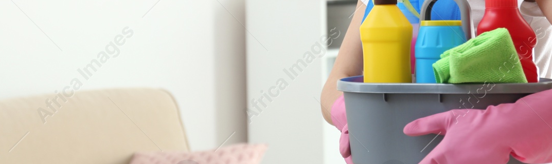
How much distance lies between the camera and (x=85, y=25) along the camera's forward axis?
6.75 feet

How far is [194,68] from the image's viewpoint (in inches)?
95.5

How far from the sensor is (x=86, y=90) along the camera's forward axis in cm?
193

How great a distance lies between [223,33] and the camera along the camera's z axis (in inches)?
99.5

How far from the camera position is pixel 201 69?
245 centimetres

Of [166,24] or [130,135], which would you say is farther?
[166,24]

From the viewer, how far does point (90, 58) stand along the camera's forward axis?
81.8 inches

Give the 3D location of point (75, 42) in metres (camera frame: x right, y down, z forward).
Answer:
(-0.63, -0.12, 2.03)

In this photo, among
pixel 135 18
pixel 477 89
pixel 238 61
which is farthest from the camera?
pixel 238 61

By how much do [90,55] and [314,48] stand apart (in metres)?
0.75

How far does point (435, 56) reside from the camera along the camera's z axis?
62 cm

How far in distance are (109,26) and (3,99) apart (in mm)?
471

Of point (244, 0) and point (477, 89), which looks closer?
point (477, 89)

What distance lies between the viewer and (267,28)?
2433mm

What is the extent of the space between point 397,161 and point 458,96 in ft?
0.33

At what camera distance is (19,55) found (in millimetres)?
1888

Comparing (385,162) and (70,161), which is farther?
(70,161)

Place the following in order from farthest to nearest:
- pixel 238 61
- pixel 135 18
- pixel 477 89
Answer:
pixel 238 61, pixel 135 18, pixel 477 89

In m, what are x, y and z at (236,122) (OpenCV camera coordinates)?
(-0.16, 0.17, 2.64)

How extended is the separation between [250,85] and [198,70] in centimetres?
23

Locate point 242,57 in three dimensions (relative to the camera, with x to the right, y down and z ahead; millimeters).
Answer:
(-138, -102, 2632)

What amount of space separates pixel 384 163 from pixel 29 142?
1233 millimetres

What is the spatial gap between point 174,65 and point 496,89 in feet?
6.06
